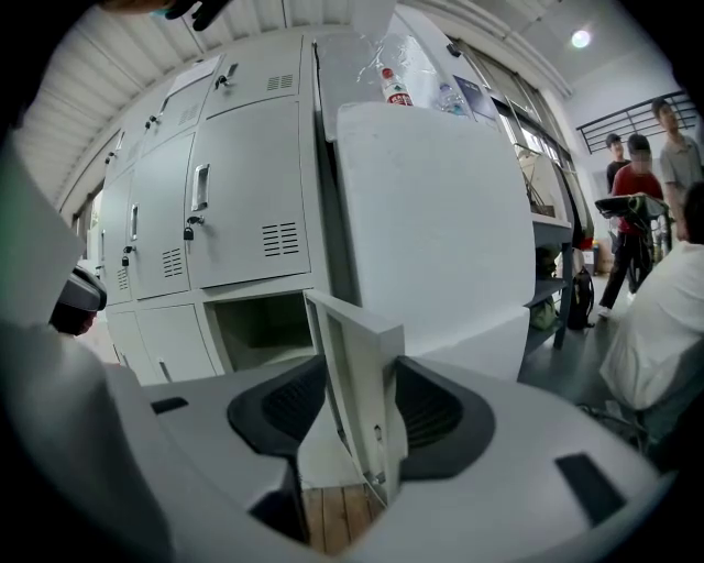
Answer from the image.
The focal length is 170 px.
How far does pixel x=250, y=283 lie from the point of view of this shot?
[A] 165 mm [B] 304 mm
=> B
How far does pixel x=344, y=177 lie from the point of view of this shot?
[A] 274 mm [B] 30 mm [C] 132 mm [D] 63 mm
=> A
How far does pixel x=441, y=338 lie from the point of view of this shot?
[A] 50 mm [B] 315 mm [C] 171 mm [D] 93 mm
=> B
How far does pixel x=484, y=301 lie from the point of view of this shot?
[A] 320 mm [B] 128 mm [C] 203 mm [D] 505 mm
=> A
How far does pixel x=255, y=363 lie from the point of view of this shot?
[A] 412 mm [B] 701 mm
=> A
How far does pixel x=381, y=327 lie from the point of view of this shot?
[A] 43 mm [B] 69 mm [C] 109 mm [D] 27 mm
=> C
